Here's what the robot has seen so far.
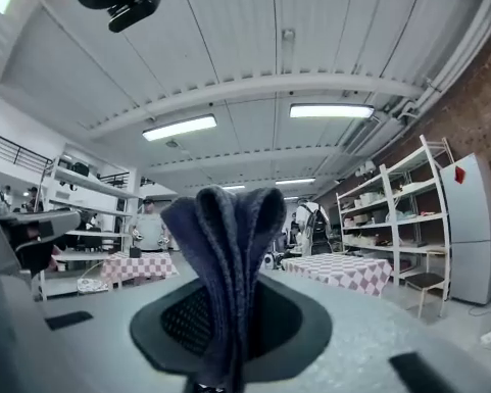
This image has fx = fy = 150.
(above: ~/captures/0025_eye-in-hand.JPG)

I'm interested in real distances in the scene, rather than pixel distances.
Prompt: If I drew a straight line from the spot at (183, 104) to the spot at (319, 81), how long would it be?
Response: It's about 176 cm.

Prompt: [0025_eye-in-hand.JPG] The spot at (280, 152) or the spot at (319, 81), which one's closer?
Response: The spot at (319, 81) sits closer.

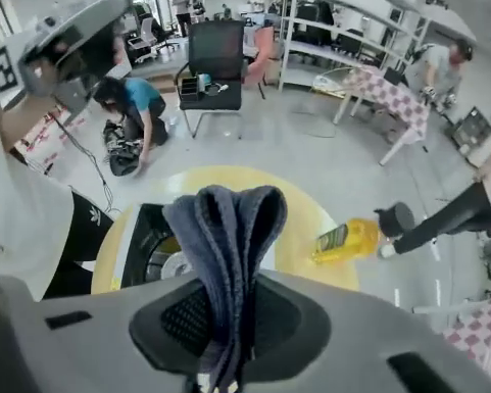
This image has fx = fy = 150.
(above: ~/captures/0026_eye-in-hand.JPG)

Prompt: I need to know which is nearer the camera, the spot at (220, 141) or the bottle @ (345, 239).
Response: Should be the bottle @ (345, 239).

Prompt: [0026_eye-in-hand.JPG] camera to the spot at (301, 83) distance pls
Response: About 183 cm.

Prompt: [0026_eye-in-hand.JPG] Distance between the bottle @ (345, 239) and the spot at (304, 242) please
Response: Roughly 12 cm in a straight line.

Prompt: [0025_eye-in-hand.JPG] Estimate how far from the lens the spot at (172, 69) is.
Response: About 136 cm from the camera.

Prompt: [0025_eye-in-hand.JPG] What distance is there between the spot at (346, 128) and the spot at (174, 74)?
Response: Just about 312 cm.

